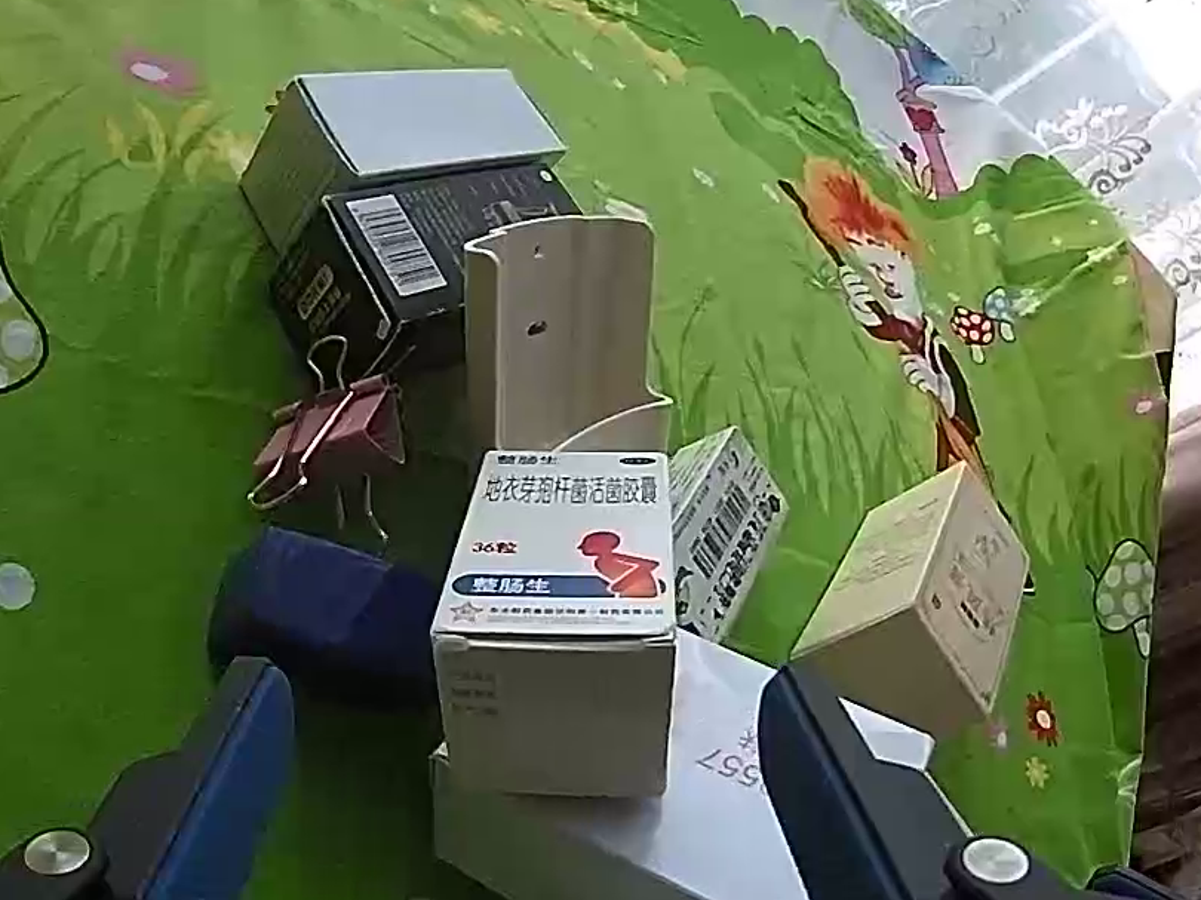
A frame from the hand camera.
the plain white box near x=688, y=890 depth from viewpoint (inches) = 6
